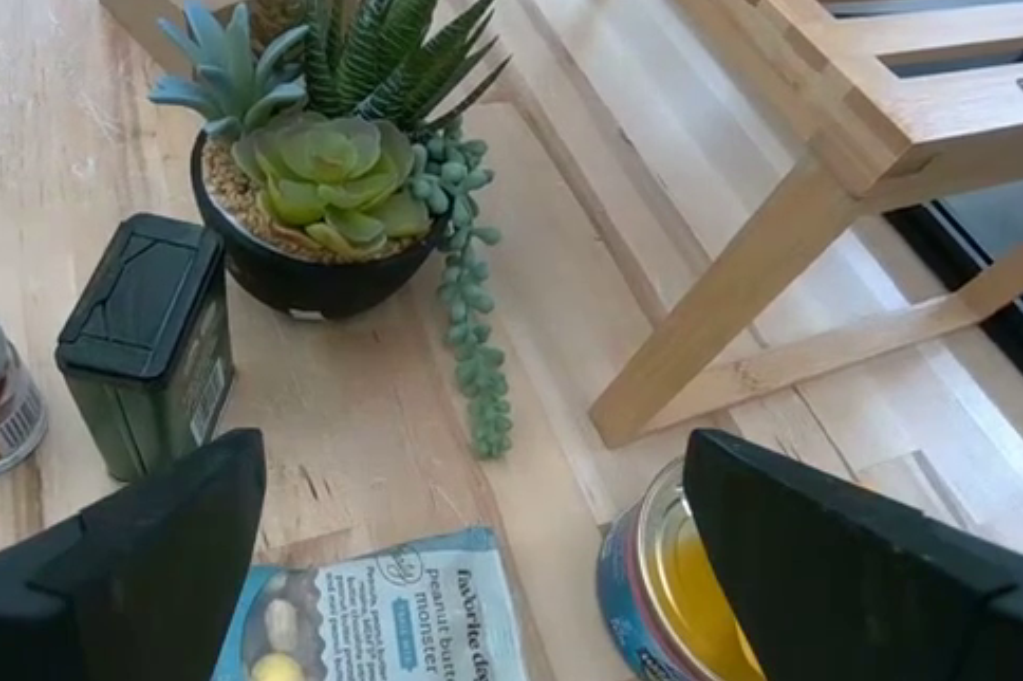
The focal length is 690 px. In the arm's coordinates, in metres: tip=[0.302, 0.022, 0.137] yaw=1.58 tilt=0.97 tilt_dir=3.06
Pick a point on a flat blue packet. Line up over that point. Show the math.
Flat blue packet: pixel (377, 648)
Spot straight below the gripper: (394, 640)
Error right in the image: about -0.005 m
Error up in the image: about -0.002 m
Image right, in the arm's axes = (cos(yaw), sin(yaw)) = (cos(1.58), sin(1.58)) = (-0.009, 1.000)
Image up, in the arm's axes = (-sin(yaw), cos(yaw)) = (-1.000, -0.009)
Move = error right * image right + error up * image up = -0.005 * (-0.009, 1.000) + (-0.002) * (-1.000, -0.009) = (0.002, -0.005) m
New position = tip + move = (0.302, 0.022) + (0.002, -0.005) = (0.304, 0.017) m
Distance to move = sqrt(0.002^2 + (-0.005)^2) = 0.005 m
Already lined up (within 0.02 m)? 0.005 < 0.02, so yes
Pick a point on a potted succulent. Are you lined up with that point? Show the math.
Potted succulent: pixel (326, 151)
Spot straight below the gripper: (394, 640)
Error right in the image: about -0.035 m
Error up in the image: about 0.150 m
Image right, in the arm's axes = (cos(yaw), sin(yaw)) = (cos(1.58), sin(1.58)) = (-0.009, 1.000)
Image up, in the arm's axes = (-sin(yaw), cos(yaw)) = (-1.000, -0.009)
Move = error right * image right + error up * image up = -0.035 * (-0.009, 1.000) + 0.150 * (-1.000, -0.009) = (-0.150, -0.036) m
New position = tip + move = (0.302, 0.022) + (-0.150, -0.036) = (0.152, -0.014) m
Distance to move = sqrt((-0.150)^2 + (-0.036)^2) = 0.154 m
Lined up (within 0.02 m)? 0.154 >= 0.02, so no
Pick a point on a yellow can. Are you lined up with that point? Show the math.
Yellow can: pixel (687, 603)
Spot straight below the gripper: (394, 640)
Error right in the image: about 0.094 m
Error up in the image: about 0.012 m
Image right, in the arm's axes = (cos(yaw), sin(yaw)) = (cos(1.58), sin(1.58)) = (-0.009, 1.000)
Image up, in the arm's axes = (-sin(yaw), cos(yaw)) = (-1.000, -0.009)
Move = error right * image right + error up * image up = 0.094 * (-0.009, 1.000) + 0.012 * (-1.000, -0.009) = (-0.013, 0.094) m
New position = tip + move = (0.302, 0.022) + (-0.013, 0.094) = (0.289, 0.116) m
Distance to move = sqrt((-0.013)^2 + 0.094^2) = 0.095 m
Lined up (within 0.02 m)? 0.095 >= 0.02, so no
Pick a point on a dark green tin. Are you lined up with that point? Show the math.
Dark green tin: pixel (146, 341)
Spot straight below the gripper: (394, 640)
Error right in the image: about -0.077 m
Error up in the image: about 0.063 m
Image right, in the arm's axes = (cos(yaw), sin(yaw)) = (cos(1.58), sin(1.58)) = (-0.009, 1.000)
Image up, in the arm's axes = (-sin(yaw), cos(yaw)) = (-1.000, -0.009)
Move = error right * image right + error up * image up = -0.077 * (-0.009, 1.000) + 0.063 * (-1.000, -0.009) = (-0.062, -0.078) m
New position = tip + move = (0.302, 0.022) + (-0.062, -0.078) = (0.240, -0.056) m
Distance to move = sqrt((-0.062)^2 + (-0.078)^2) = 0.100 m
Lined up (within 0.02 m)? 0.100 >= 0.02, so no
